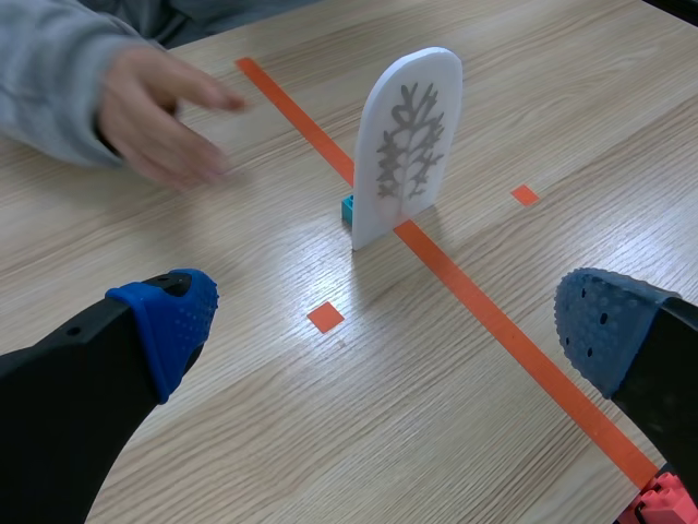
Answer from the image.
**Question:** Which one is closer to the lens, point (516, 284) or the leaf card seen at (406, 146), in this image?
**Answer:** the leaf card seen at (406, 146)

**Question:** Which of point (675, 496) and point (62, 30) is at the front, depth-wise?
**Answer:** point (675, 496)

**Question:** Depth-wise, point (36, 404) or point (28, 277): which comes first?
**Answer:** point (36, 404)

